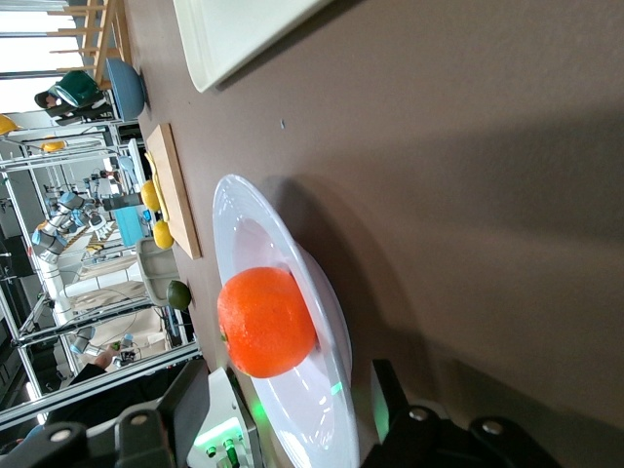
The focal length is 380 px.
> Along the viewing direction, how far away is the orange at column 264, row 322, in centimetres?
Depth: 23.4 centimetres.
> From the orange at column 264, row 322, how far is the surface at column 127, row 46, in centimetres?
89.7 centimetres or so.
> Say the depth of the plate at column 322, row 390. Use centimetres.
Roughly 26.2 centimetres from the viewpoint.
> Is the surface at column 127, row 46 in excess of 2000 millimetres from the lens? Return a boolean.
false
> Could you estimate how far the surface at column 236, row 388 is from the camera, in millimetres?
It's 690 millimetres away.
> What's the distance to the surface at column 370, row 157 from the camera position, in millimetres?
It's 165 millimetres away.
